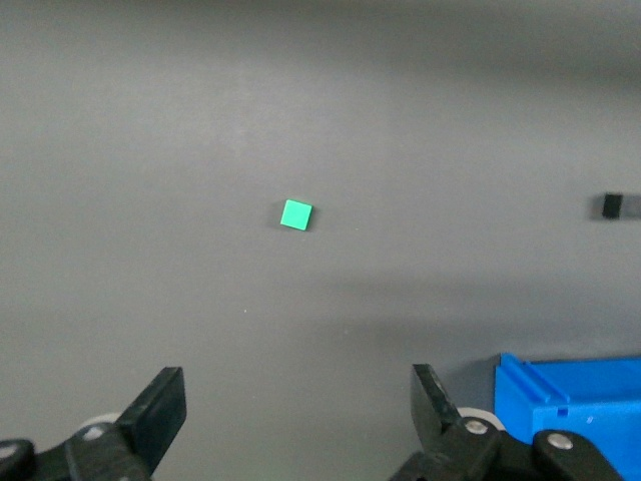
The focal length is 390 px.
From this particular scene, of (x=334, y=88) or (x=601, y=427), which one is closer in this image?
(x=334, y=88)

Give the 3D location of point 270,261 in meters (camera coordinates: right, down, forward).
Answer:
(-0.079, 0.024, 0.585)

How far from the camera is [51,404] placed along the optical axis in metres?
0.620

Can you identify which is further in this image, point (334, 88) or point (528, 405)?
point (334, 88)

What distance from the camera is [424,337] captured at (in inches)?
23.86

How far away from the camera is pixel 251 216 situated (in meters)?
0.575

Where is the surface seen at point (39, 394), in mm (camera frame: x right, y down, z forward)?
(-455, 240, 617)

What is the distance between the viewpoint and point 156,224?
0.576 metres

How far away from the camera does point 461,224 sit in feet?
1.900

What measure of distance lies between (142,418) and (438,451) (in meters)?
0.086

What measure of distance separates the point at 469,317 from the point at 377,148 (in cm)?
29.5

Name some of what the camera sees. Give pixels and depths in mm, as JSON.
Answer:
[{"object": "green cube", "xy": [296, 214], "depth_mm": 565}]

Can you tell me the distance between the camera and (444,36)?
0.538 meters

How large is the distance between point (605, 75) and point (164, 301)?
725mm

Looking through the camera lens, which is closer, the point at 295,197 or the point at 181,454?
the point at 295,197

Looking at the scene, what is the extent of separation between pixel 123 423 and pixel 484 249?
1.841ft

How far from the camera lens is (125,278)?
58.8cm

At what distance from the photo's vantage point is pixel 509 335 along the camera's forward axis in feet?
1.991
